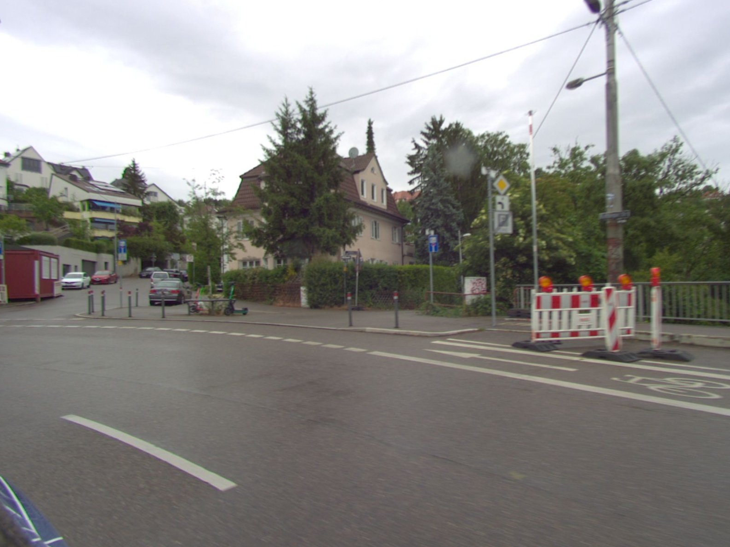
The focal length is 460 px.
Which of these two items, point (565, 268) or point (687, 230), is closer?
point (565, 268)

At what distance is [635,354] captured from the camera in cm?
729

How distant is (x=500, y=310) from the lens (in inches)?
637

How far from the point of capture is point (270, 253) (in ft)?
91.7

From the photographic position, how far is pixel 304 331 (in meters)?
12.2

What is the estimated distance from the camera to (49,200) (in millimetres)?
70994

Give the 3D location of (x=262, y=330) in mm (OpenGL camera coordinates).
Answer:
(-2813, -1524, -12746)

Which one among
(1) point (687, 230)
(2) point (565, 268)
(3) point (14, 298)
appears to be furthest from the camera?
(3) point (14, 298)

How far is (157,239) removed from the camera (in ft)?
232

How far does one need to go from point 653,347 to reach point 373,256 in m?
29.4

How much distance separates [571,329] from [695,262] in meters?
32.2

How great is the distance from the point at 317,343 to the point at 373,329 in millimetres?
2047

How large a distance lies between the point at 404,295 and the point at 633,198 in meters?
15.5

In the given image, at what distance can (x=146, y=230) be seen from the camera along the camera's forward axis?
2772 inches

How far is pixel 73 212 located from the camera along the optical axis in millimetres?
72293

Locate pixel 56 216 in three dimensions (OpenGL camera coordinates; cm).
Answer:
(-4401, 800, -6690)

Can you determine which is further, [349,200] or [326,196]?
[349,200]

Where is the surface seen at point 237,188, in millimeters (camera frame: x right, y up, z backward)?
(-10077, 6542, -36624)

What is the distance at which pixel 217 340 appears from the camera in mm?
10983

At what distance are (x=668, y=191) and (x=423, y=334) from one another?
28527 millimetres

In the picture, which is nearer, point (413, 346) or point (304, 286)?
point (413, 346)

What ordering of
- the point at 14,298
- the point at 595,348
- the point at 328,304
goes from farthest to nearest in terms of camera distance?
the point at 14,298 → the point at 328,304 → the point at 595,348

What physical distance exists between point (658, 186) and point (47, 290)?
38180mm
